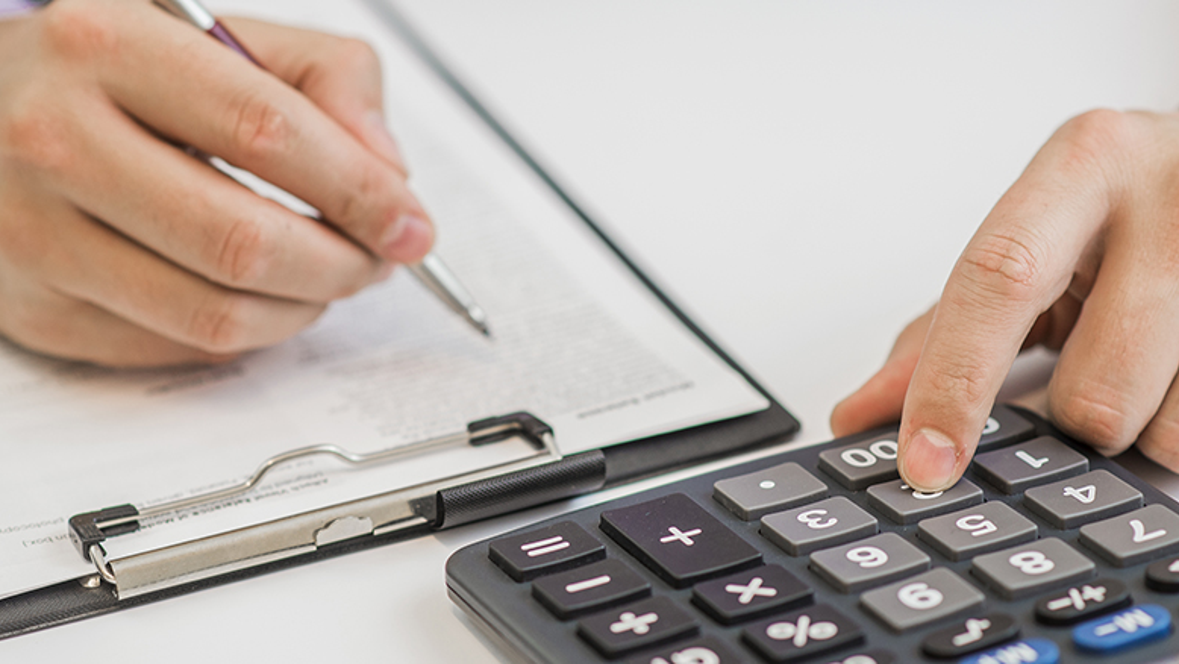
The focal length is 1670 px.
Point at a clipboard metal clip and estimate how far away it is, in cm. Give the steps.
Pixel: (305, 522)
Endpoints: (87, 558), (555, 440)
Apparent size = √((555 − 87)² + (558 − 440)²) = 483 px
Actual size ≈ 10.5 cm
Depth = focal length × actual size / apparent size = 1670 × 10.5 / 483 = 36.3 cm
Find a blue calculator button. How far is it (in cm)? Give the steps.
Pixel: (1123, 629)
Endpoints: (1073, 642), (1172, 617)
Apparent size = √((1172 − 1073)² + (642 − 617)²) = 102 px
Actual size ≈ 1.9 cm
Depth = focal length × actual size / apparent size = 1670 × 1.9 / 102 = 31.1 cm
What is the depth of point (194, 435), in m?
0.41
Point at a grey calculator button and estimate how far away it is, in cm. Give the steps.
Pixel: (1032, 567)
Endpoints: (973, 573), (1093, 561)
Apparent size = √((1093 − 973)² + (573 − 561)²) = 121 px
Actual size ≈ 2.4 cm
Depth = focal length × actual size / apparent size = 1670 × 2.4 / 121 = 33.1 cm
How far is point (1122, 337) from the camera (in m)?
0.38
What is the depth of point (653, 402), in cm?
42.5
